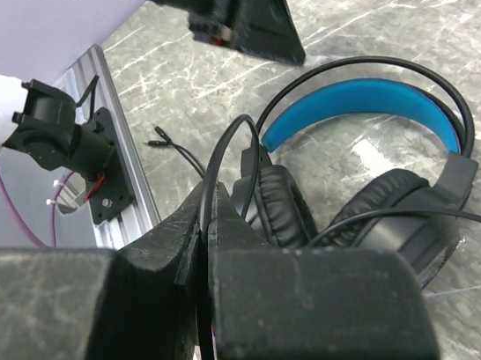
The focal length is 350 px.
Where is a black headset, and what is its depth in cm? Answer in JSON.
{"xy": [425, 238], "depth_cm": 19.3}
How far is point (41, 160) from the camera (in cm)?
43.0
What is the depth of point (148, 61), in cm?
57.7
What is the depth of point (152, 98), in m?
0.529
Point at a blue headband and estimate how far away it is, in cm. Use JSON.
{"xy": [359, 95], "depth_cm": 31.8}
